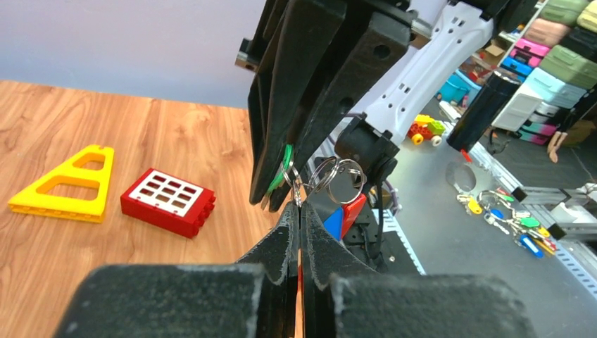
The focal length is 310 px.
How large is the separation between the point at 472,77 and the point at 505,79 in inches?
140.96

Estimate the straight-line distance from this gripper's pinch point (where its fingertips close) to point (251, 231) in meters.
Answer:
0.30

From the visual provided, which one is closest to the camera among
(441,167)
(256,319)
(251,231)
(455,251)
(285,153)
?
(256,319)

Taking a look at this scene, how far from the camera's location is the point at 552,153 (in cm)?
340.1

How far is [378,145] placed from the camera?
42.8 centimetres

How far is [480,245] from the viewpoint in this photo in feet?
1.80

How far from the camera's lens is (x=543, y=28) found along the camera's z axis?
350.8 centimetres

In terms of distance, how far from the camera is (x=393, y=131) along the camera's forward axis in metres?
0.42

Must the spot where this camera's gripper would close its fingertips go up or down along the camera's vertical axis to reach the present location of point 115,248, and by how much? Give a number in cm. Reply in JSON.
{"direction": "down", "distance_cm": 7.2}

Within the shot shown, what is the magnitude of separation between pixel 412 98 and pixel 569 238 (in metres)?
0.53

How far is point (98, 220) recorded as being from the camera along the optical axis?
1.206ft

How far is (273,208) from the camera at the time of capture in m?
0.19

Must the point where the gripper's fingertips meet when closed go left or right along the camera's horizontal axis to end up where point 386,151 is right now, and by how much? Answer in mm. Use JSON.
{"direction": "right", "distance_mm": 119}

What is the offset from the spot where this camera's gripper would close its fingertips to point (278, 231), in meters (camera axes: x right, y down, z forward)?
(-0.007, 0.003, -0.046)

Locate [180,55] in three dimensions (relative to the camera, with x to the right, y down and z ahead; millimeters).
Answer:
(-248, -234, 607)

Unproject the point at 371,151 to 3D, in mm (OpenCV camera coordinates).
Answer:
(95, -28, 432)

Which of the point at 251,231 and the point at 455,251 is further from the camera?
the point at 455,251

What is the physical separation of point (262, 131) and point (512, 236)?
0.61 m

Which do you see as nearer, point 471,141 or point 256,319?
point 256,319

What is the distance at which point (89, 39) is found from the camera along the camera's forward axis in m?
0.55

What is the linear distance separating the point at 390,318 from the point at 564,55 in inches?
176.30

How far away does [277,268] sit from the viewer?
7.3 centimetres

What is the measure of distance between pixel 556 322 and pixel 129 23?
87.0cm

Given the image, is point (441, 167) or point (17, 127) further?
point (441, 167)

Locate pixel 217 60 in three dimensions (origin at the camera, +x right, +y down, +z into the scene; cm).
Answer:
(-18.0, -23.2, 63.0)

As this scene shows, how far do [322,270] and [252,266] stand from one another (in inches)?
1.56

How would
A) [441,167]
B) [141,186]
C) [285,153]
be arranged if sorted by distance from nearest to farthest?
[285,153]
[141,186]
[441,167]
